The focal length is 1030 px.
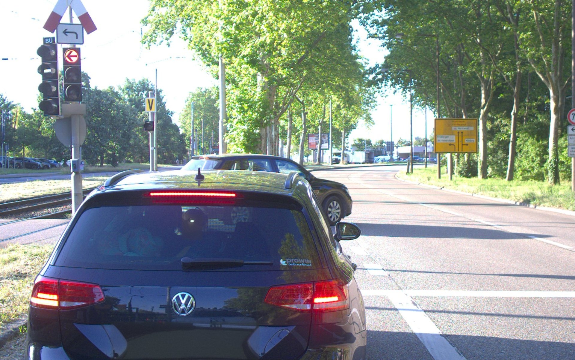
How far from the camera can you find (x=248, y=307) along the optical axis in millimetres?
4759

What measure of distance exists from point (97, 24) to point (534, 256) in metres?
7.91

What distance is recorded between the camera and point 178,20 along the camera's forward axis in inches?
2483

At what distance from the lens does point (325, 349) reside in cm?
482

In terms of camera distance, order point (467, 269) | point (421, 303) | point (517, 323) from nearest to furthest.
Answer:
point (517, 323)
point (421, 303)
point (467, 269)

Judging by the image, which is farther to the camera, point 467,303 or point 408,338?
point 467,303

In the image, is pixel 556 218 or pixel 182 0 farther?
pixel 182 0

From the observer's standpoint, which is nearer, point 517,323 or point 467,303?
point 517,323

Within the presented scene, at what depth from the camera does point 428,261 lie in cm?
1564

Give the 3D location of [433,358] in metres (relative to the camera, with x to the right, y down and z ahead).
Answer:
(1.17, 1.42, 8.07)

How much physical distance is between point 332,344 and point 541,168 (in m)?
71.1

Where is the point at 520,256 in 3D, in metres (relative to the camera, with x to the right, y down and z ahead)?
(3.85, 1.30, 16.85)

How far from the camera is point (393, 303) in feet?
36.0

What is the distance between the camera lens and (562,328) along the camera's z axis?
9.60m

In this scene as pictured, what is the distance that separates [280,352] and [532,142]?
73.1m

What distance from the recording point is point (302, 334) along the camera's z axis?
4730 mm

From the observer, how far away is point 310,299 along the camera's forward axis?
190 inches

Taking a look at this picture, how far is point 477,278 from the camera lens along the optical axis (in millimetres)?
13490

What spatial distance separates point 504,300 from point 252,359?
7093mm

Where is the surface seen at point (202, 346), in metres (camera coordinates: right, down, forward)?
(-0.39, 0.78, 4.74)

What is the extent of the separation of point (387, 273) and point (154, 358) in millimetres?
9248

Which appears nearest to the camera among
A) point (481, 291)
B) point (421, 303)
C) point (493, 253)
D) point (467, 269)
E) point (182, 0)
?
point (421, 303)

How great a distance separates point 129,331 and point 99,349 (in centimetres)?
16
